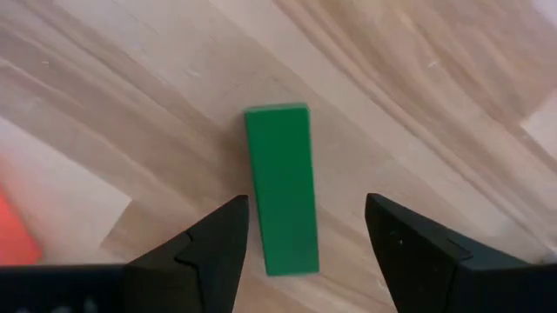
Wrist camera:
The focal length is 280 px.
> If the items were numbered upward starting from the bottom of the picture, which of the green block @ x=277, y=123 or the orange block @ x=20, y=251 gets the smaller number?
the orange block
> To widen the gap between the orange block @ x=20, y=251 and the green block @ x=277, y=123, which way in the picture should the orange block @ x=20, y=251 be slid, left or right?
left
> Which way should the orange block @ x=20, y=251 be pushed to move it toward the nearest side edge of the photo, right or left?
left
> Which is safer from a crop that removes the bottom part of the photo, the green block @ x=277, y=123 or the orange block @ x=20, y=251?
the green block
